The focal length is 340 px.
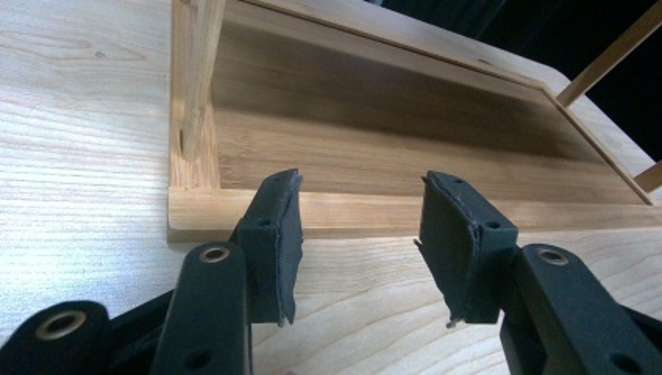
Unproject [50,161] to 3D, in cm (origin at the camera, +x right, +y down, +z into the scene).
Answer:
(-11.0, -1.0, 13.2)

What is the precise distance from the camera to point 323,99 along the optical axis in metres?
0.227

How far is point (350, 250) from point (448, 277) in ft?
0.259

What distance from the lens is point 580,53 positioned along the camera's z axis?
1192 millimetres

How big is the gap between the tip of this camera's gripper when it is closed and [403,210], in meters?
0.075

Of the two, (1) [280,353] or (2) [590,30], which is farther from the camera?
(2) [590,30]

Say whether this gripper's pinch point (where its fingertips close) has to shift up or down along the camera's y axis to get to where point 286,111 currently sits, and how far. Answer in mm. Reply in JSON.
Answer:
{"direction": "up", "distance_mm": 53}

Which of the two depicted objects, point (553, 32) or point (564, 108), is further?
point (553, 32)

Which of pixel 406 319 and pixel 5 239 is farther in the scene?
pixel 406 319

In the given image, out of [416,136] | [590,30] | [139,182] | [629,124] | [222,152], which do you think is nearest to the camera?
[139,182]

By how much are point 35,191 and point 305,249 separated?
0.344ft

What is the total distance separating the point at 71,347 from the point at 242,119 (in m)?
0.148

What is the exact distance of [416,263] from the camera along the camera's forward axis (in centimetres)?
17.6

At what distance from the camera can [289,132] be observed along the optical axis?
19.3 centimetres

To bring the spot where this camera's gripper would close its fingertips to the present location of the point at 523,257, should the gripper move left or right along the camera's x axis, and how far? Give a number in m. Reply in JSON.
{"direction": "right", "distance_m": 0.030}

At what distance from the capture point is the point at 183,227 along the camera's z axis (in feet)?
0.419

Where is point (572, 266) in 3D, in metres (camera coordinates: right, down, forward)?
(0.048, 0.015, 0.066)

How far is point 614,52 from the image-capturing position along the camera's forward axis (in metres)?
0.381

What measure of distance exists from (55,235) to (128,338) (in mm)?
81

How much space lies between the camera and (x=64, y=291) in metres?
0.108

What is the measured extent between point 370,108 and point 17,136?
192mm

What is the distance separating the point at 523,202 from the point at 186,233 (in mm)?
219

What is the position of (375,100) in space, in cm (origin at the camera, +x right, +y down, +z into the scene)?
(3.3, -6.5, 25.5)

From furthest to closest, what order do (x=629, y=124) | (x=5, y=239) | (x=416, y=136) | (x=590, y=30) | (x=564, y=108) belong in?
(x=590, y=30), (x=629, y=124), (x=564, y=108), (x=416, y=136), (x=5, y=239)

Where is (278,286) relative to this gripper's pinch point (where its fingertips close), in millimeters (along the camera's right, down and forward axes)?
(-22, 15, -36)

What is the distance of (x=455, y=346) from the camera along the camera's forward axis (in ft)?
0.505

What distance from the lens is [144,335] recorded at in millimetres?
63
